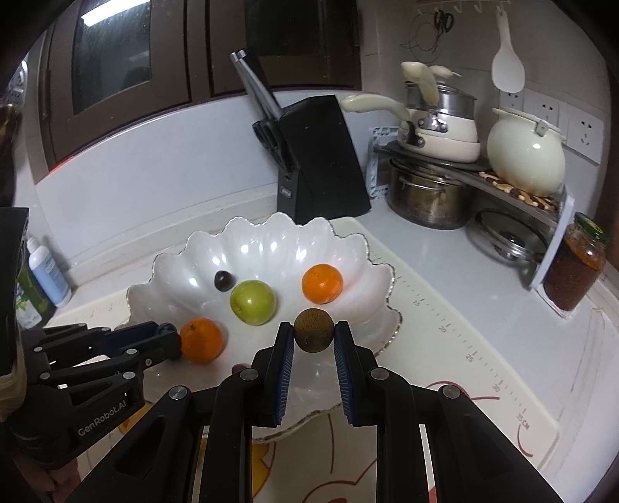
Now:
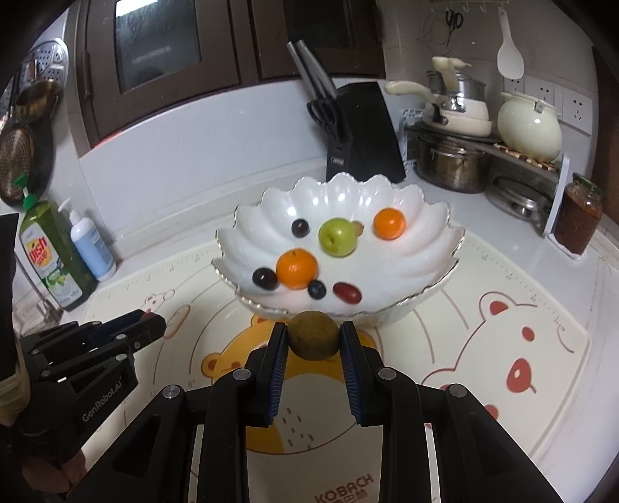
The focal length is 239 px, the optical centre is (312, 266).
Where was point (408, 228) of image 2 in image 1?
[344, 290]
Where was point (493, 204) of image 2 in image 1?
[473, 244]
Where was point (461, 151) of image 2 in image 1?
[439, 180]
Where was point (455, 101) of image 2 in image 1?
[435, 118]
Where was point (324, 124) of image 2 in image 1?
[270, 148]
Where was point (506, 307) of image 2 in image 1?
hidden
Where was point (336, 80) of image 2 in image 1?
[292, 94]
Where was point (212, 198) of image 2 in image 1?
[155, 230]
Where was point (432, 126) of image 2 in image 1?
[406, 149]
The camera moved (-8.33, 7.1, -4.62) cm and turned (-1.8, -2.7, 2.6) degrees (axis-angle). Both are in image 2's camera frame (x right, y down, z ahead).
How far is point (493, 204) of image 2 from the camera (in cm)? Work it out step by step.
Match in image 1: (473, 244)
Lens distortion: too large to triangulate
Estimated depth ≈ 40.6 cm
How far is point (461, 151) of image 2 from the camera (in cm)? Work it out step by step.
Match in image 1: (439, 180)
Lens distortion: too large to triangulate
Estimated depth ≈ 38.8 cm
